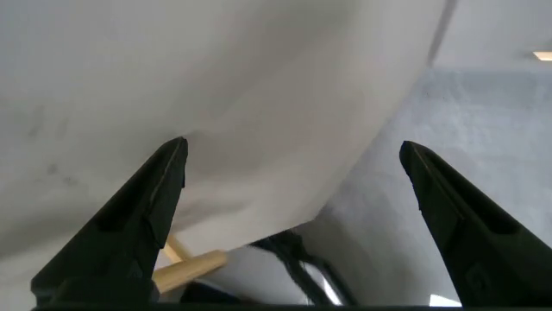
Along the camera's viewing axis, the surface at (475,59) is 52 cm out.
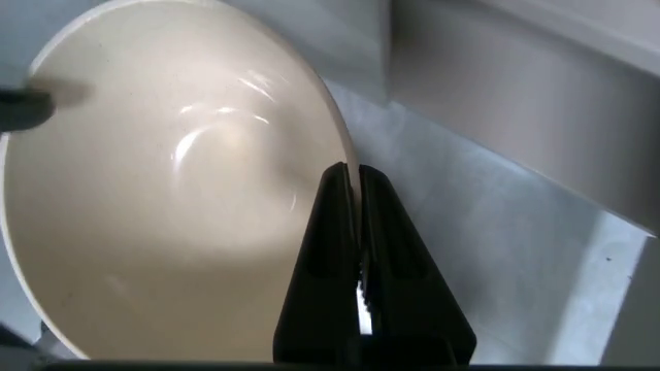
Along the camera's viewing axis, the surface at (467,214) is 57 cm out.
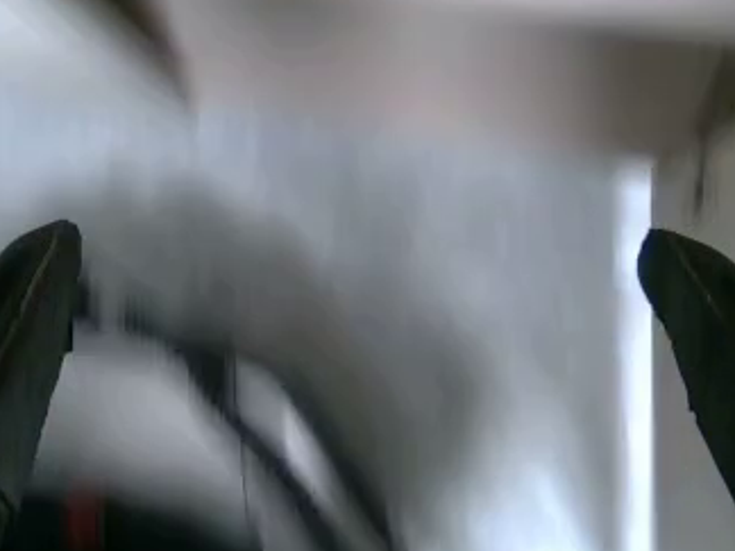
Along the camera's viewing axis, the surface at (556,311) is 71 cm out.
